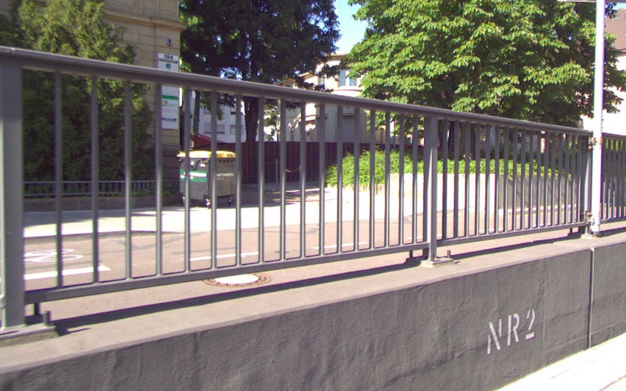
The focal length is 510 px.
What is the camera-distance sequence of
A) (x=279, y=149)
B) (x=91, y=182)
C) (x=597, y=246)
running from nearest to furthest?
(x=597, y=246)
(x=91, y=182)
(x=279, y=149)

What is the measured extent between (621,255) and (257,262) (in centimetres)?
392

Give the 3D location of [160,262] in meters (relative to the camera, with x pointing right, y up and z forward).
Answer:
(-1.83, -0.78, 6.15)

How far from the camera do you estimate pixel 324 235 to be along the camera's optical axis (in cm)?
848

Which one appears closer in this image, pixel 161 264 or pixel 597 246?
pixel 597 246

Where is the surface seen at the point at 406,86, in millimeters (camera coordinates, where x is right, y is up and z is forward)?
(3000, 3365, 16041)

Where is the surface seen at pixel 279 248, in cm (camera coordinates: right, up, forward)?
(-48, -74, 734)

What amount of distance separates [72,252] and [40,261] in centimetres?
49

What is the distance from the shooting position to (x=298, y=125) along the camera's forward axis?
45367 millimetres

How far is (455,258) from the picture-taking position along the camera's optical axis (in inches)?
266

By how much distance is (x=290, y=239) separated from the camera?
8.23m

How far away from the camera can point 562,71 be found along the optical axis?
14.4 m

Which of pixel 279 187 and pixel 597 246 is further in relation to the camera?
pixel 279 187

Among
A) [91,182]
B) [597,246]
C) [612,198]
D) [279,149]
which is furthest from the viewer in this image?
[279,149]

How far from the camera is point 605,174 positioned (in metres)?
4.96

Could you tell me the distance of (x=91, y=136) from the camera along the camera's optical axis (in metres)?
12.5

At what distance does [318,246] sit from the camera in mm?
7634

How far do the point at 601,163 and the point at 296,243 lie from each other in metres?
4.41

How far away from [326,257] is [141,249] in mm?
2555

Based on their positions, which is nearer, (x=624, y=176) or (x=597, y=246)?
(x=597, y=246)

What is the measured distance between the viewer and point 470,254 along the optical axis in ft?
23.1

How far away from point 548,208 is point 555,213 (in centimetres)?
16

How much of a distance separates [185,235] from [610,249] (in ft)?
20.1
